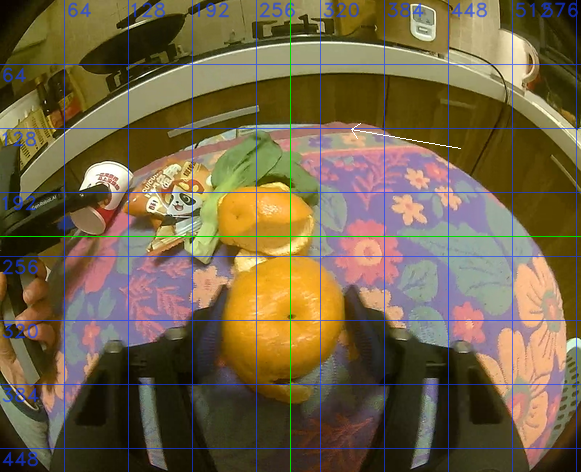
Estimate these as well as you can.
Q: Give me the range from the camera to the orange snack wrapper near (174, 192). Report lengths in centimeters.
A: 16.2 cm.
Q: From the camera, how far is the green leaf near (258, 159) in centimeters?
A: 16.8 cm.
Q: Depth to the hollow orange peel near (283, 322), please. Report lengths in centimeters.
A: 8.8 cm.
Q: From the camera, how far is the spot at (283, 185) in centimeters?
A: 15.3 cm.
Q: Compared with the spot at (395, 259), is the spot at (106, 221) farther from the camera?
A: Yes.
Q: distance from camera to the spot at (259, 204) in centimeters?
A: 12.5 cm.
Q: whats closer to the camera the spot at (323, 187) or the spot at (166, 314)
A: The spot at (166, 314).
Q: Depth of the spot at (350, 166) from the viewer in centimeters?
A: 19.9 cm.
